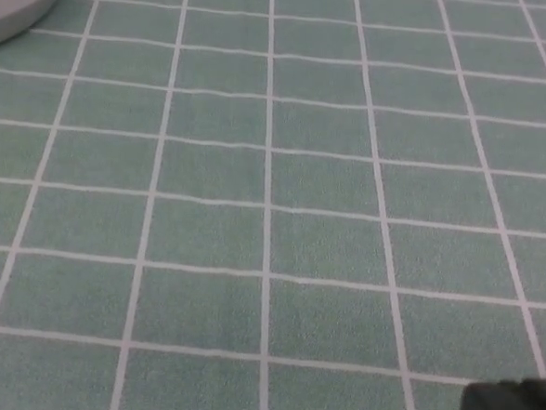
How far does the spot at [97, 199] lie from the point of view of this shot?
33.9 cm
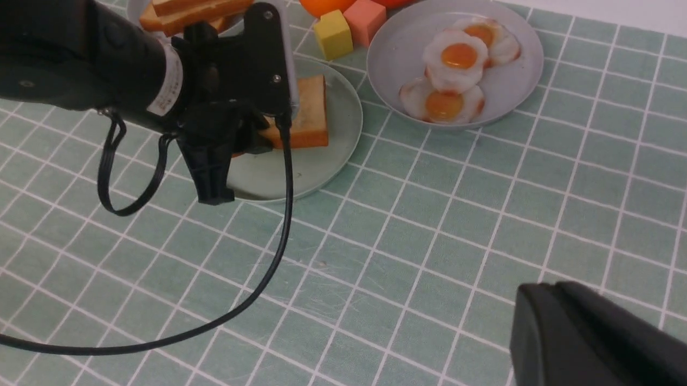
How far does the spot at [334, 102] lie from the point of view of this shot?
54.3 cm
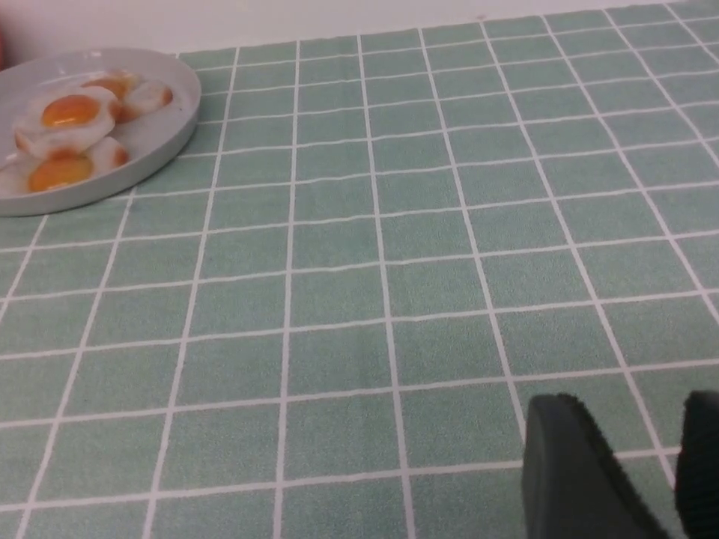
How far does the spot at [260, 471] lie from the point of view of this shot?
26.4 cm
